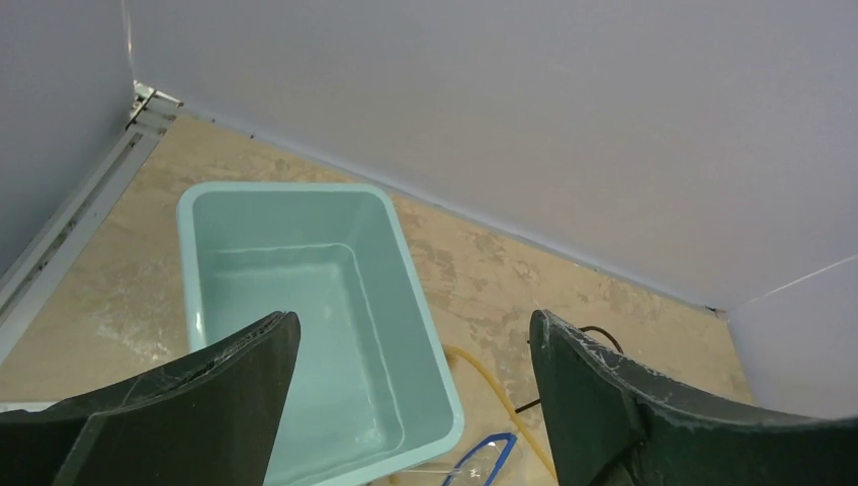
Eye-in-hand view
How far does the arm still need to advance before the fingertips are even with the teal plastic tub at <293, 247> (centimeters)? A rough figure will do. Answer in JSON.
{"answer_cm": 28}
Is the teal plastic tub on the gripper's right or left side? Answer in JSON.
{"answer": "left"}
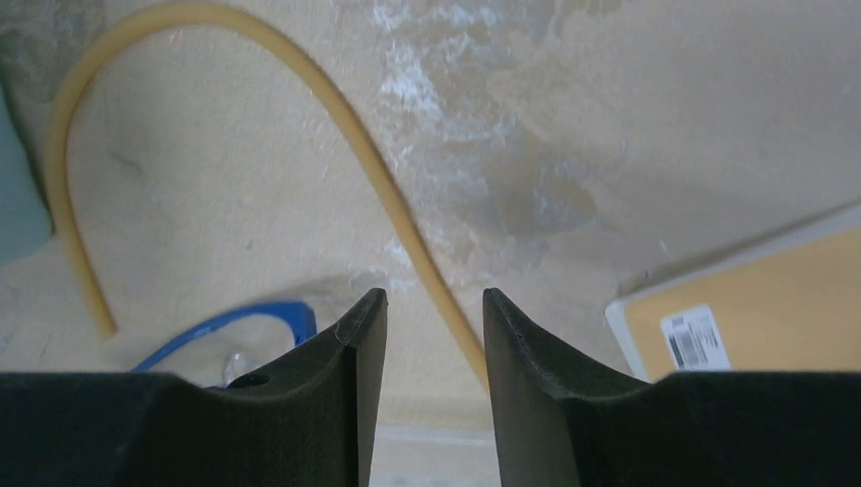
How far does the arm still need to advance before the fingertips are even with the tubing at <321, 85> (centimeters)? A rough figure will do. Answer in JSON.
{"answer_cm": 8}
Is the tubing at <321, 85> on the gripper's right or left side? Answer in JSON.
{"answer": "left"}
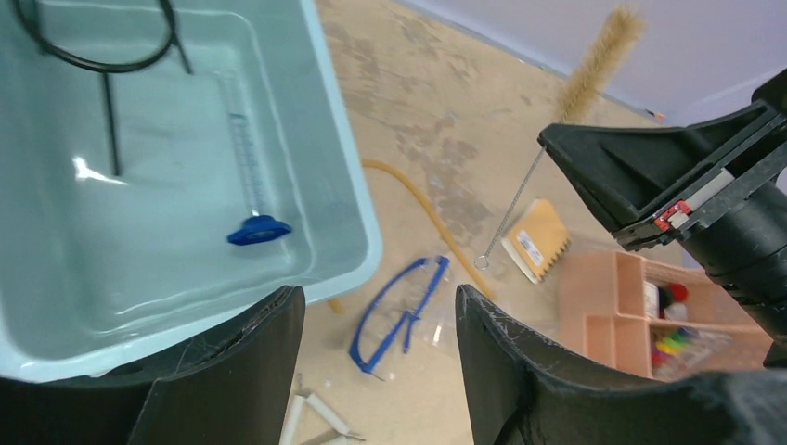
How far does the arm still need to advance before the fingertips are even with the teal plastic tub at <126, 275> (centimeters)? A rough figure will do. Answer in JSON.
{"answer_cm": 11}
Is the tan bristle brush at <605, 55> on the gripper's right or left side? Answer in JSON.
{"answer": "right"}
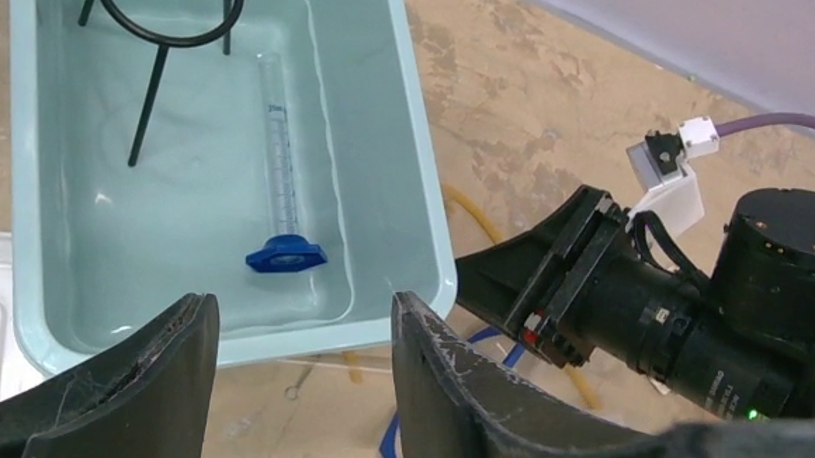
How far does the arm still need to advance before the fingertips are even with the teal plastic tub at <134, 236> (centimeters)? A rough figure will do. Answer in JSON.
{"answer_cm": 18}
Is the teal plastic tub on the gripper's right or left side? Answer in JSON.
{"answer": "left"}
